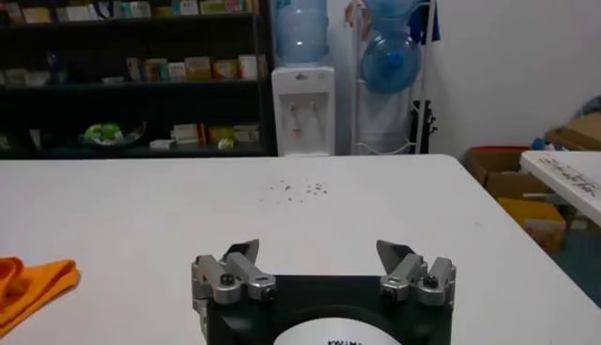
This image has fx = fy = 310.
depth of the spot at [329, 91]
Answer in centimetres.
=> 145.9 centimetres, roughly.
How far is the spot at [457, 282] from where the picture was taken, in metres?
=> I'd say 0.336 metres.
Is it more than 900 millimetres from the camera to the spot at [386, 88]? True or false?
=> True.
